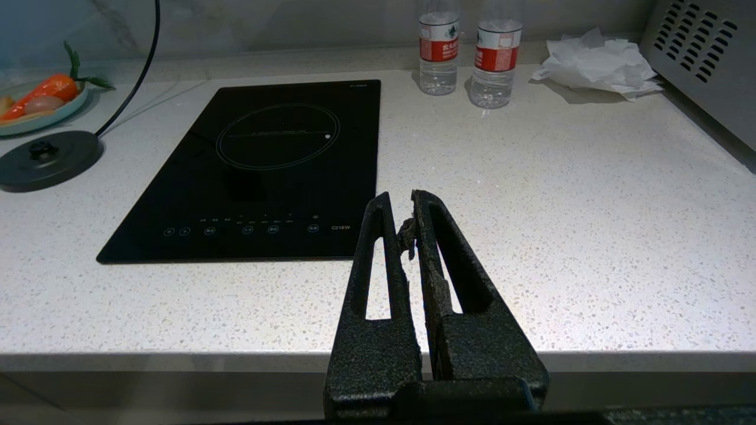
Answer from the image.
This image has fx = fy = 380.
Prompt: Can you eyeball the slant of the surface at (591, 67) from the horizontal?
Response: 4°.

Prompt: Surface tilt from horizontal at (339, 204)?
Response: 1°.

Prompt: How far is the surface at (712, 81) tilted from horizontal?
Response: 90°.

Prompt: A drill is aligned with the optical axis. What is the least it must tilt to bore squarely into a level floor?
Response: 46°.

